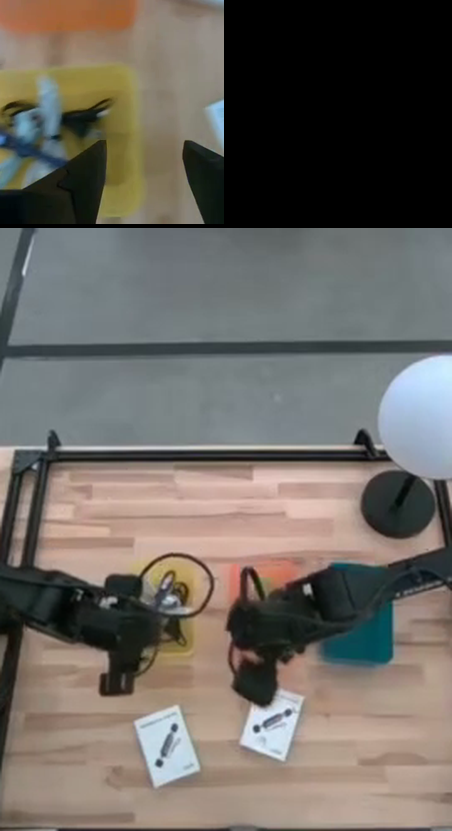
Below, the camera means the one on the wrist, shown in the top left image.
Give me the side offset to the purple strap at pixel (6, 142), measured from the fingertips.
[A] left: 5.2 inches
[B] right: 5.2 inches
A
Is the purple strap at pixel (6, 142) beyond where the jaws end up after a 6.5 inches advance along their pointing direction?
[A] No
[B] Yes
A
